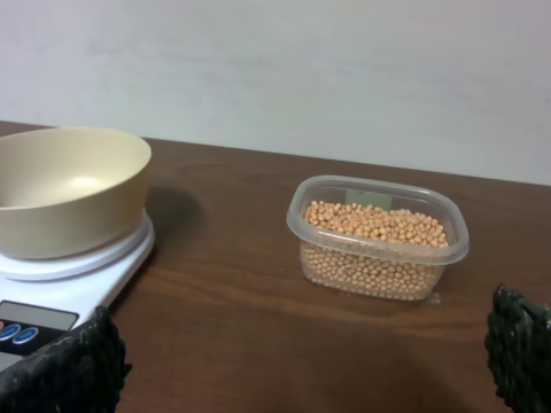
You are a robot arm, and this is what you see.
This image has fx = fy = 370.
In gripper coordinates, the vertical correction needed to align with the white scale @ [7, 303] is 11.9 centimetres down.
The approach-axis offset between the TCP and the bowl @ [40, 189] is 27.7 centimetres.
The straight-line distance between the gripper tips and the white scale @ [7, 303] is 29.8 centimetres.
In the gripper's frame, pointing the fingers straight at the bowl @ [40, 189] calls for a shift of 26.1 centimetres to the left and 7.2 centimetres down.
